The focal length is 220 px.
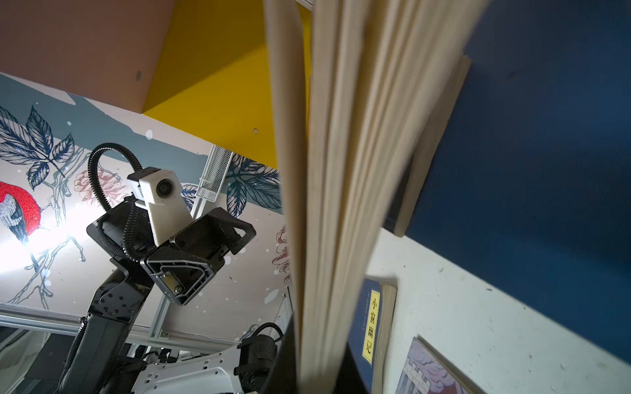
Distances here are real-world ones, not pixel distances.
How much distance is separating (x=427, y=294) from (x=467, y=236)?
0.684ft

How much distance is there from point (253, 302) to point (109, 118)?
0.666 m

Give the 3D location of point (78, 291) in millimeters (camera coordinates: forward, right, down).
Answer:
(643, -687, 268)

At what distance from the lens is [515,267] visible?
99 mm

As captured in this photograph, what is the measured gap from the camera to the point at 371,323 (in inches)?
13.58

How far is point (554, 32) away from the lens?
0.373 ft

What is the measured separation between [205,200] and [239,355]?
1.274ft

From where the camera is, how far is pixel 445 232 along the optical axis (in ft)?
0.447

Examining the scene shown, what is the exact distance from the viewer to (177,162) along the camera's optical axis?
2.114 ft

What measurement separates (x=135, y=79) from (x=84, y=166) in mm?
563

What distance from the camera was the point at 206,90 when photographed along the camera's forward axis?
0.277 m

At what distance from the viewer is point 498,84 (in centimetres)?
13.4

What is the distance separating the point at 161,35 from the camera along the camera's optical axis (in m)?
0.249

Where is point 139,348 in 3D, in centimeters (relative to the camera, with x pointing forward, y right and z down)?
(68.8, -54.6, 45.2)

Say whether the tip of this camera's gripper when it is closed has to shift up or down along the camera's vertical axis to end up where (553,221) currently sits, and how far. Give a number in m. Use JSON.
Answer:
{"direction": "up", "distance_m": 0.039}

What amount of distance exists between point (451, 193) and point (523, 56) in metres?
0.080

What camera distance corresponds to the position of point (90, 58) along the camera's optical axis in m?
0.168

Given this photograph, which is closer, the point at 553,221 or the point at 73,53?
the point at 553,221

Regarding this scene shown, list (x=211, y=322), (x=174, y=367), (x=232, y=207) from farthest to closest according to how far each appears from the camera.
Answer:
(x=211, y=322) → (x=232, y=207) → (x=174, y=367)

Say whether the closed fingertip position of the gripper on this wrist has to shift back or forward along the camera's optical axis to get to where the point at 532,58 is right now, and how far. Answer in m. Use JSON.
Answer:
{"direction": "forward", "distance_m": 0.026}

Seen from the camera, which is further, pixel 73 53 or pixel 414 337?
pixel 414 337

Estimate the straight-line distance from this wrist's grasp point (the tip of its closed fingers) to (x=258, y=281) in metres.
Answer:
0.742

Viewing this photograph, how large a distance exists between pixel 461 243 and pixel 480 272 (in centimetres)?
1.7

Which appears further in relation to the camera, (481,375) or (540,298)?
(481,375)

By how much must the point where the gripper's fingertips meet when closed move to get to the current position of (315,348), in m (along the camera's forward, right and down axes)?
(-0.036, 0.001, -0.012)

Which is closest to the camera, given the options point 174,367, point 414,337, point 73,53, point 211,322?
point 73,53

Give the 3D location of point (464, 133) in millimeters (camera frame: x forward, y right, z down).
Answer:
(145, 98, -37)
